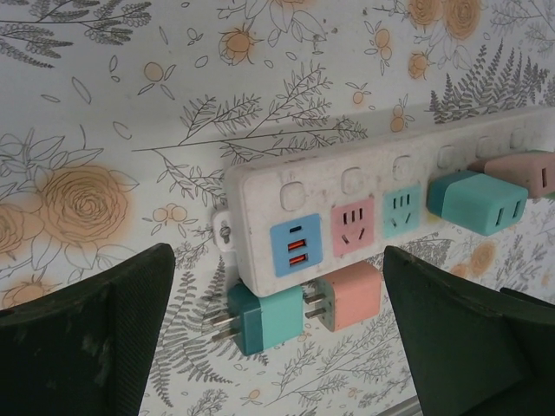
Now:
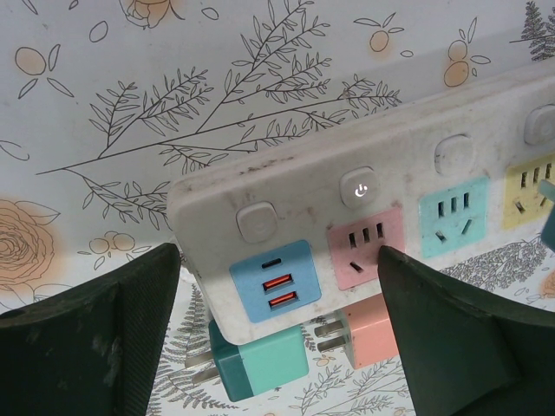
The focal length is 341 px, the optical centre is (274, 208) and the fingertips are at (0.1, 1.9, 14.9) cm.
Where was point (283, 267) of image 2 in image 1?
[302, 233]
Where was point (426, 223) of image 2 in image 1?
[386, 212]
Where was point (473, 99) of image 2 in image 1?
[411, 136]
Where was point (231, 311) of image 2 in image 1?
[265, 264]
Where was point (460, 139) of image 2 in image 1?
[406, 158]
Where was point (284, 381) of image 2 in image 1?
[285, 338]
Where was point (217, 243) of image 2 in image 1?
[266, 208]
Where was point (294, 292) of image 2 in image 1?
[305, 254]
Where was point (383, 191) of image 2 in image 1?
[365, 186]
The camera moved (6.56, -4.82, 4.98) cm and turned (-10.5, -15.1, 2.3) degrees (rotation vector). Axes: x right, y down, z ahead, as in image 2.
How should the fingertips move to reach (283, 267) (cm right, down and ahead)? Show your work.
Same point in image 1: (302, 233)
Lens distortion: small
With the camera's turn undone = (302, 233) rotated by (10.5, 15.1, -2.3) degrees = (397, 166)
Shift in x = 397 − 283 = 114 px
Pixels from centre = 397 − 274 = 123 px
Depth = (focal length × move right − pixels from centre × move ahead) ÷ shift = (341 × 6.56 − 123 × 4.98) ÷ 114 = (2236.96 − 612.54) ÷ 114 = 1624.42 ÷ 114 = 14.2 cm
Right of the camera = (x − centre x) × depth ÷ focal length = (283 − 274) × 14.2 ÷ 341 = 0.4 cm
Down from the camera = (y − centre y) × depth ÷ focal length = (267 − 208) × 14.2 ÷ 341 = 2.5 cm
From the fingertips = (right, down, depth) − fingertips = (0.4, 2.5, 14.2) − (0.1, 1.9, 14.9) = (0.3, 0.6, -0.7) cm
Would the fingertips close on that exact spot? yes
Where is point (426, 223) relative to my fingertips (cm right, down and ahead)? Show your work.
Same point in image 1: (386, 212)
Lens distortion: small
With the camera's turn undone = (386, 212) rotated by (10.5, 15.1, -2.3) degrees = (500, 137)
Shift in y = 137 − 223 = -86 px
Pixels from centre = 137 − 208 = -71 px
Depth = (focal length × move down − pixels from centre × move ahead) ÷ shift = (341 × (-4.82) − (-71) × 4.98) ÷ (-86) = (-1643.62 − (-353.58)) ÷ (-86) = -1290.04 ÷ (-86) = 15.0 cm
Right of the camera = (x − centre x) × depth ÷ focal length = (426 − 274) × 15.0 ÷ 341 = 6.7 cm
Down from the camera = (y − centre y) × depth ÷ focal length = (223 − 208) × 15.0 ÷ 341 = 0.7 cm
From the fingertips = (right, down, depth) − fingertips = (6.7, 0.7, 15.0) − (0.1, 1.9, 14.9) = (6.6, -1.2, 0.1) cm
Would the fingertips close on that exact spot? no
